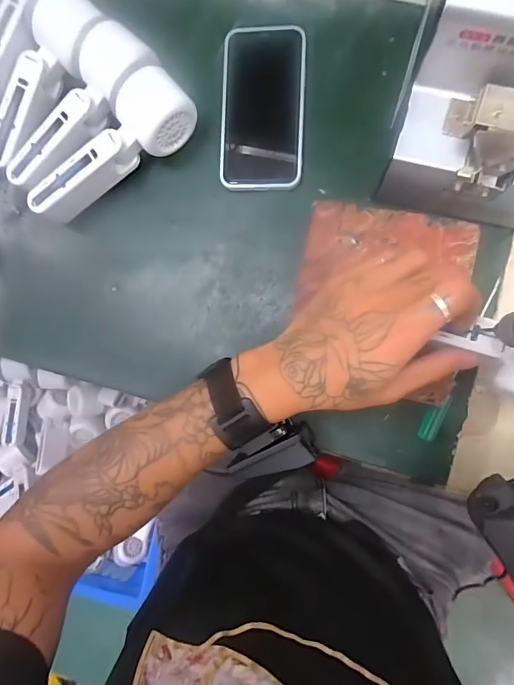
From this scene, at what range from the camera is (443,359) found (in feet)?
0.952

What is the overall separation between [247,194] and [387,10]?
199mm

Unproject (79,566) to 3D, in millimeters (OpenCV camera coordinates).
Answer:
(-133, 167, 310)

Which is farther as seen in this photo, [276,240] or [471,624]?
[471,624]

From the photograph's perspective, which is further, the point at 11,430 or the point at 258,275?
the point at 11,430

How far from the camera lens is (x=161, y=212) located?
0.394 metres

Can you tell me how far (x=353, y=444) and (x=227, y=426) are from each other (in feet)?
0.452

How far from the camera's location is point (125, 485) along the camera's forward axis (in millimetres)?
300

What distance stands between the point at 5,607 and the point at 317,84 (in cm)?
46.8

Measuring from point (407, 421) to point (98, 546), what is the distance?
0.268 metres

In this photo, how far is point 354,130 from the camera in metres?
0.379

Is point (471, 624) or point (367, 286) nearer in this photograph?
point (367, 286)

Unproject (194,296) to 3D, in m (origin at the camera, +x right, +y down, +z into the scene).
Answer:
(-0.059, -0.043, 0.390)

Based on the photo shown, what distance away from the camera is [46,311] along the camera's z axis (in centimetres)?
40.0

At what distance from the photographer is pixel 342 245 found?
0.337 meters

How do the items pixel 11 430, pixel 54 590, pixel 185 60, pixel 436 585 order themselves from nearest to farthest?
pixel 54 590 < pixel 185 60 < pixel 436 585 < pixel 11 430

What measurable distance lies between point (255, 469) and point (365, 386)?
4.51 inches

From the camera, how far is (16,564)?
0.273 m

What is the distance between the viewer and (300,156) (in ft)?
1.229

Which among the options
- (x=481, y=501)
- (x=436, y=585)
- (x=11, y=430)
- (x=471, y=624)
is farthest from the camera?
(x=471, y=624)

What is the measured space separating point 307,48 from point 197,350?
0.294 meters

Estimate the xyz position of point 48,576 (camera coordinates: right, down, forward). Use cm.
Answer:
(-14.2, 15.9, 28.3)

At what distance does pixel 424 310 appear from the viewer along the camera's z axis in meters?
0.250
